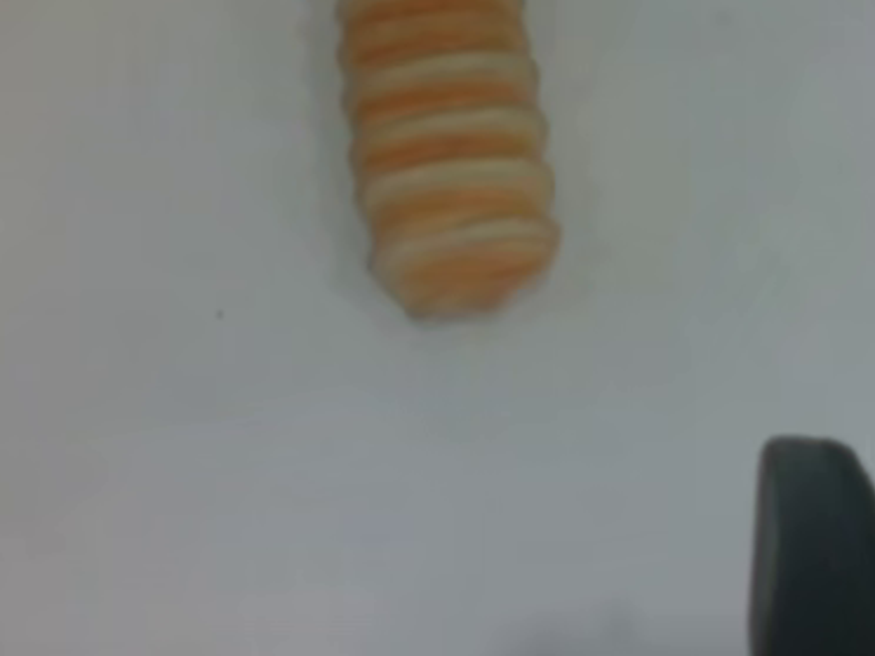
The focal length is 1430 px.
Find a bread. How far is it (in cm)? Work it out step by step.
Position in the image: (441, 92)
Edges: (344, 110), (538, 85)
Size in the image = sqrt((538 - 344)**2 + (110 - 85)**2) = 196 px
Physical size ~ 6.2 cm
Distance = focal length * physical size / size in the image = 1430 * 6.2 / 196 = 45.2 cm
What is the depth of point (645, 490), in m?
0.450
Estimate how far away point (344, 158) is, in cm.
47.5
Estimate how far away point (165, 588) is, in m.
0.428
